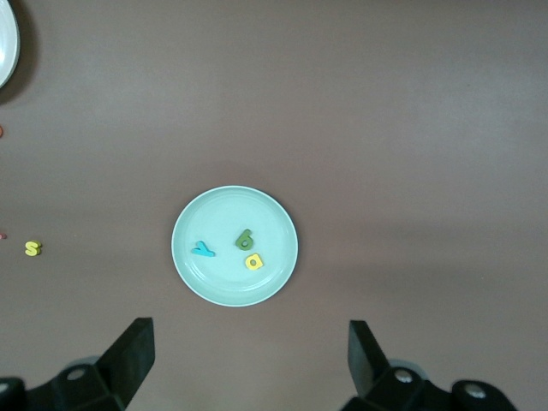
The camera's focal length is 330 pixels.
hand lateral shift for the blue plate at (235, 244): left 5.3 cm
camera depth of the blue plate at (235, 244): 54.1 cm
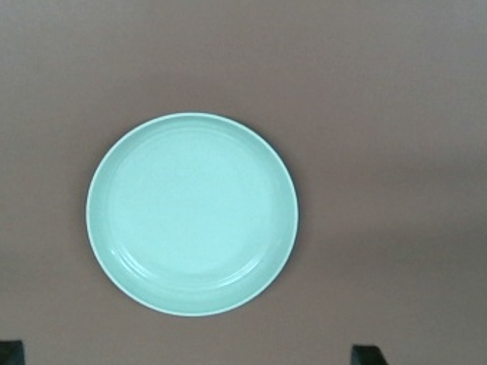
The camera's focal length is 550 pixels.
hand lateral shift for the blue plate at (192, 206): left 2.2 cm
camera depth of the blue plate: 53.7 cm
